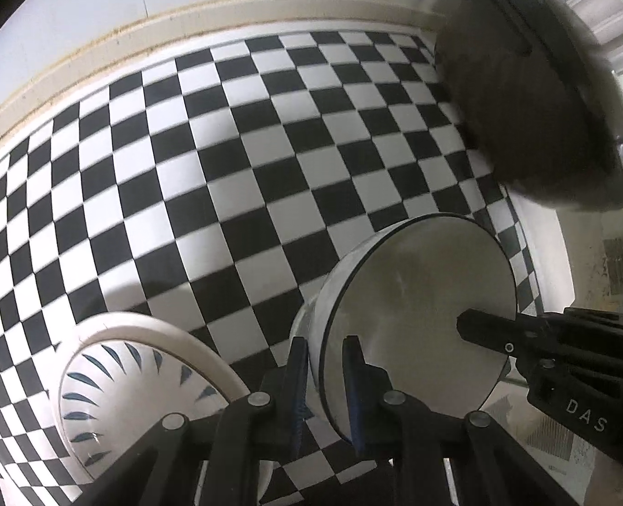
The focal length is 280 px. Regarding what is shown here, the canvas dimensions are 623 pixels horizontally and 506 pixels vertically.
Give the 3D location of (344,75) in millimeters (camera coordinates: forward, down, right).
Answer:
(281, -209, 36)

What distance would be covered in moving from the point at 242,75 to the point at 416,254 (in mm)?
255

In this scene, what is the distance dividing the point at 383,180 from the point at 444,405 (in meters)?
0.209

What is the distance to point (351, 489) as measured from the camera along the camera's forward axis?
0.213 m

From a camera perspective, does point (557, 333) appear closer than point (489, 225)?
Yes

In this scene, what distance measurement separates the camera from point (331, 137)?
0.862 feet

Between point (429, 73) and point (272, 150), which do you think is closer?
point (272, 150)

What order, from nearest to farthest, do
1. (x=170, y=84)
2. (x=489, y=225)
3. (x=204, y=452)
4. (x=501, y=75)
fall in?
(x=204, y=452) < (x=501, y=75) < (x=170, y=84) < (x=489, y=225)

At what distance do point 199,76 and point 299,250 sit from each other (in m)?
0.220

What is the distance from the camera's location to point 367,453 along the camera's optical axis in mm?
60

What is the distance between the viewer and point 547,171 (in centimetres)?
21.5

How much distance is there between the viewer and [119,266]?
20.3 cm

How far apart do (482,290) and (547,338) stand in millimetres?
53

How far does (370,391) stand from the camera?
79 mm

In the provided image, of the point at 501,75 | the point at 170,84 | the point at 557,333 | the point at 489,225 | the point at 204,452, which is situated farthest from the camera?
the point at 489,225

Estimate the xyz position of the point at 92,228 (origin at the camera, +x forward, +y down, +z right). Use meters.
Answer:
(0.200, -0.026, -0.201)

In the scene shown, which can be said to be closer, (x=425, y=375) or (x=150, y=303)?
(x=425, y=375)

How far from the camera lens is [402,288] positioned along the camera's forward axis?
0.538 ft

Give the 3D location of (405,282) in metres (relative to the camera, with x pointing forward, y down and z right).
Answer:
(0.163, 0.018, 0.057)

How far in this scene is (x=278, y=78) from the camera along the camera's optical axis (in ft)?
0.858

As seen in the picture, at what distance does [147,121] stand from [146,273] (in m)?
0.152

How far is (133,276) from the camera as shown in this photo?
0.672 feet

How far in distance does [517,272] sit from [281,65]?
0.386 metres
